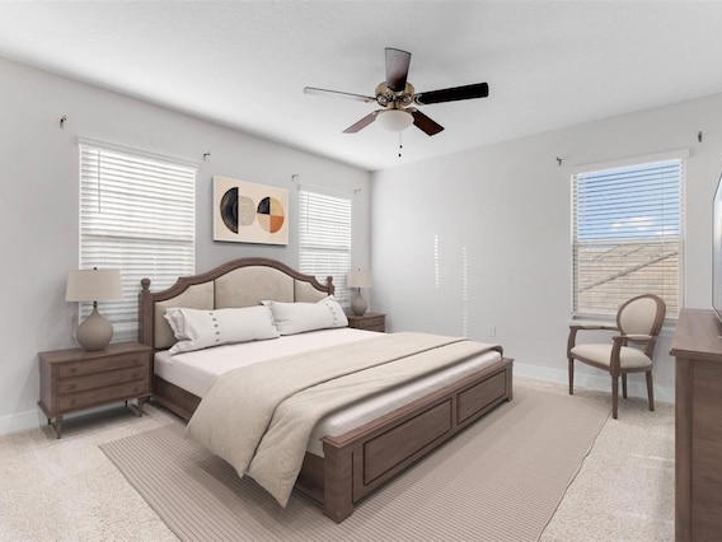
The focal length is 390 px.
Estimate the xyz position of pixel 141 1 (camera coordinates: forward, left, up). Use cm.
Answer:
(231, 127, 157)

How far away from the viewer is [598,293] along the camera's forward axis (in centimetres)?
405

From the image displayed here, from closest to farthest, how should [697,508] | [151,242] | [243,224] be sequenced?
1. [697,508]
2. [151,242]
3. [243,224]

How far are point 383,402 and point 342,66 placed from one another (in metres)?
2.44

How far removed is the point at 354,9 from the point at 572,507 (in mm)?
3034

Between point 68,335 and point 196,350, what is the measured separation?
101cm

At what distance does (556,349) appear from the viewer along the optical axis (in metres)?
4.25

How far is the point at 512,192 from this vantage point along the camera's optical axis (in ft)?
15.0

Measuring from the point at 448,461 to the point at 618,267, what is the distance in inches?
112

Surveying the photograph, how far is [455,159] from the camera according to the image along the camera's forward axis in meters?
5.05

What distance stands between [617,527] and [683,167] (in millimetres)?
3288

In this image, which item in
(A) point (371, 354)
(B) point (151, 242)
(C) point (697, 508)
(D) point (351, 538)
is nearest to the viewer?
(C) point (697, 508)

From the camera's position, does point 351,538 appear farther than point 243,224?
No

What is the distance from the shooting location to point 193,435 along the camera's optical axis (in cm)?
241

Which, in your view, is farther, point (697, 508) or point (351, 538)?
point (351, 538)

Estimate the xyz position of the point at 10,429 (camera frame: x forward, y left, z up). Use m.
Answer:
(3.02, 2.63, -1.19)

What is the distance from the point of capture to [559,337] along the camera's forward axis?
4232 mm

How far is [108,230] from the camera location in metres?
3.48

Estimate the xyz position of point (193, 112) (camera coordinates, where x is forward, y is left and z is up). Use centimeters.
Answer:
(389, 164, 156)

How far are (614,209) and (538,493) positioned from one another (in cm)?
306

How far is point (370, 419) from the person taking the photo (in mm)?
2132

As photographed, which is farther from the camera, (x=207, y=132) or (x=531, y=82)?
(x=207, y=132)

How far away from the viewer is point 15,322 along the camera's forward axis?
304 centimetres
